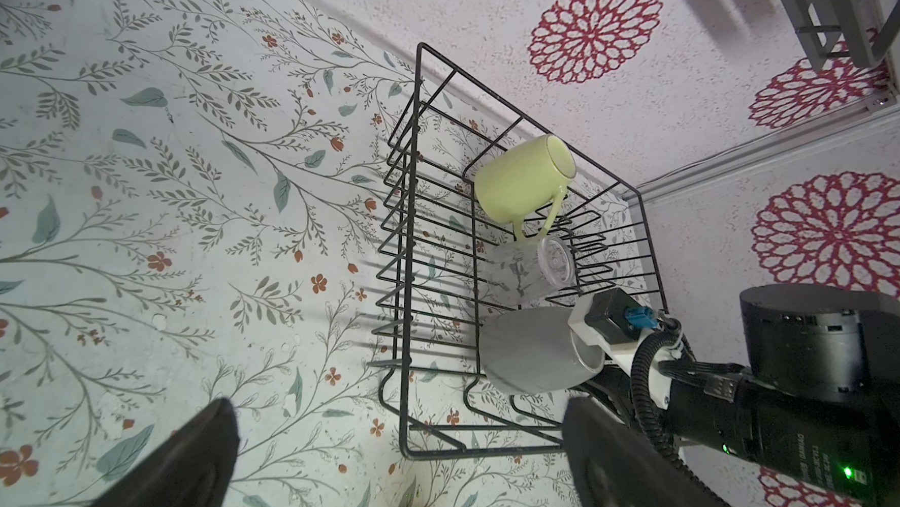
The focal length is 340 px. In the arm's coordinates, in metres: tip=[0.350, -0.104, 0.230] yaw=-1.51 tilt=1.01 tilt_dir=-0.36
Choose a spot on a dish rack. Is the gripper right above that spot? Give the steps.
Dish rack: pixel (439, 230)
Spot straight below the gripper: (254, 394)
Offset right in the image ≈ 0.183 m
Offset up in the image ≈ 0.168 m
Image right, in the arm's axes = (cos(yaw), sin(yaw)) = (cos(-1.51), sin(-1.51)) = (0.061, -0.998)
Image up, in the arm's axes = (-sin(yaw), cos(yaw)) = (0.998, 0.061)
Move = offset right × image right + offset up × image up = 0.183 × (0.061, -0.998) + 0.168 × (0.998, 0.061) = (0.179, -0.172) m
Goal = tip + move = (0.350, -0.104) + (0.179, -0.172) = (0.529, -0.276) m
Length of the move = √(0.179² + (-0.172)²) = 0.248 m
Lined up (within 0.02 m)? 0.248 ≥ 0.02, so no
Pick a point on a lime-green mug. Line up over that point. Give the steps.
Lime-green mug: pixel (523, 179)
Spot straight below the gripper: (254, 394)
Offset right in the image ≈ 0.242 m
Offset up in the image ≈ 0.211 m
Image right, in the arm's axes = (cos(yaw), sin(yaw)) = (cos(-1.51), sin(-1.51)) = (0.061, -0.998)
Image up, in the arm's axes = (-sin(yaw), cos(yaw)) = (0.998, 0.061)
Move = offset right × image right + offset up × image up = 0.242 × (0.061, -0.998) + 0.211 × (0.998, 0.061) = (0.225, -0.229) m
Goal = tip + move = (0.350, -0.104) + (0.225, -0.229) = (0.575, -0.333) m
Length of the move = √(0.225² + (-0.229)²) = 0.321 m
Lined up before the move (within 0.02 m)? 0.321 ≥ 0.02, so no
